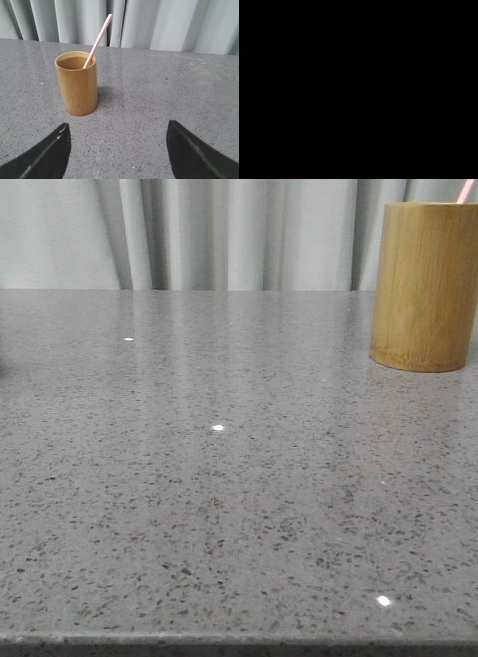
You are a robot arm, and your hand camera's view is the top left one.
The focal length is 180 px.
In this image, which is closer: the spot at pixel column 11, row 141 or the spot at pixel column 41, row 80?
Looks like the spot at pixel column 11, row 141.
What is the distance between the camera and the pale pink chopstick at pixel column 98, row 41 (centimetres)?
It's 38.4 cm away.
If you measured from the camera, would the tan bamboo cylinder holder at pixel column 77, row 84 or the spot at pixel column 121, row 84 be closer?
The tan bamboo cylinder holder at pixel column 77, row 84 is the nearer one.
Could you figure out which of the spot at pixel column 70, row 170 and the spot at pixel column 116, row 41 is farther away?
It would be the spot at pixel column 116, row 41.
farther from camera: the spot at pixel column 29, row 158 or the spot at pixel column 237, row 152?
The spot at pixel column 237, row 152 is further away.
